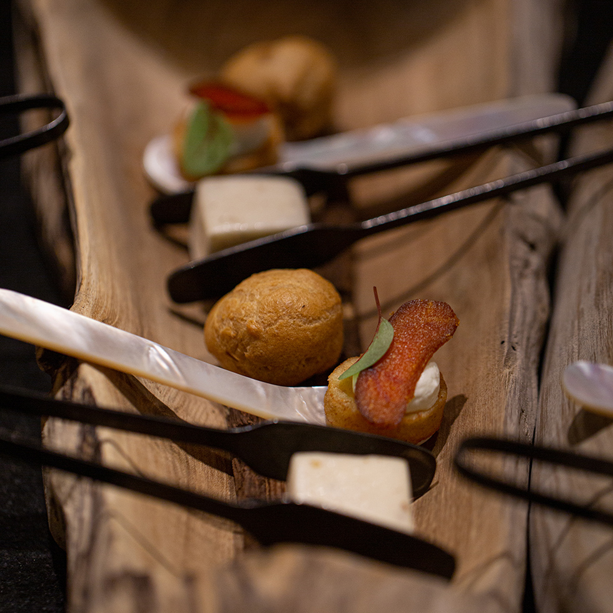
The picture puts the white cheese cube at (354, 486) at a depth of 8.4in.
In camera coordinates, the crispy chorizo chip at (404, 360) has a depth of 9.0in.
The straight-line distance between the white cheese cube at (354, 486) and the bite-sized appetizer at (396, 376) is 1.2in.
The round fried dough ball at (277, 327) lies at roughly 9.8in from the camera.
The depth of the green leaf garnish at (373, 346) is 9.1in.
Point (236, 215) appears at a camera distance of 11.4in.
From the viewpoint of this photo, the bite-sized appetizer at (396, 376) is 8.9in away.
